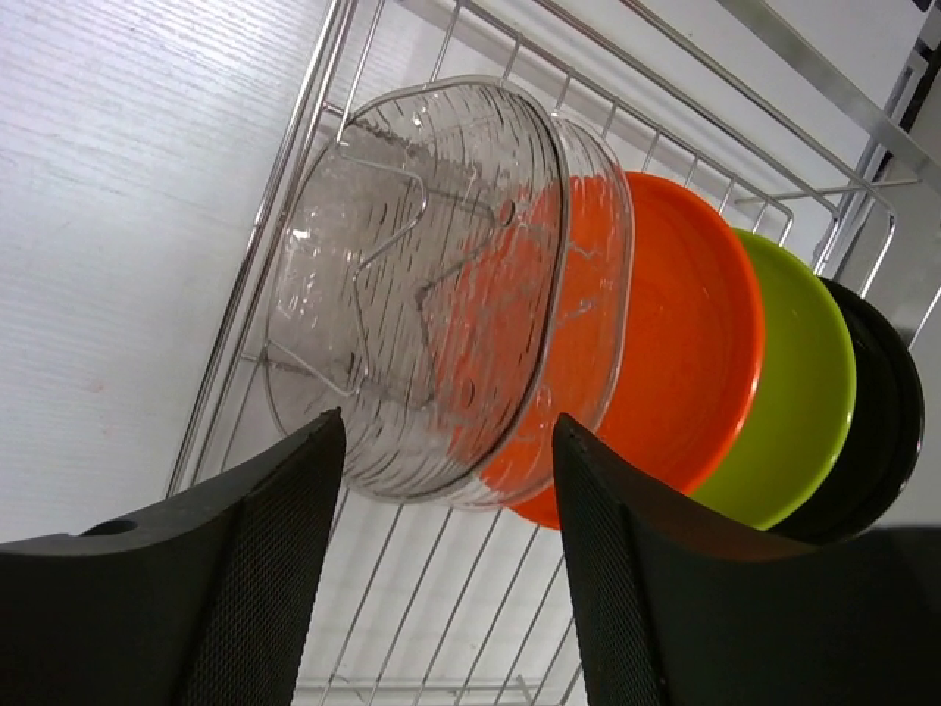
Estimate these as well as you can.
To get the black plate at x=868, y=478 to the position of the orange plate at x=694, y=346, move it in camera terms 3.8 in to the left, 2.3 in up and 1.8 in back.
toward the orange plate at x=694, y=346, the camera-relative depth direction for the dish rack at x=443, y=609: closer
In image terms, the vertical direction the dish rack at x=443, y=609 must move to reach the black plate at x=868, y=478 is up.
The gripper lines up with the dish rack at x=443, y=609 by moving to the left.
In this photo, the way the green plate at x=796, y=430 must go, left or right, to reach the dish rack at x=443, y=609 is left.
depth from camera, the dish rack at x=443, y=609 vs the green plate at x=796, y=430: farther
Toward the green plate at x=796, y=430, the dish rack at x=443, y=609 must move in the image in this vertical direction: up.
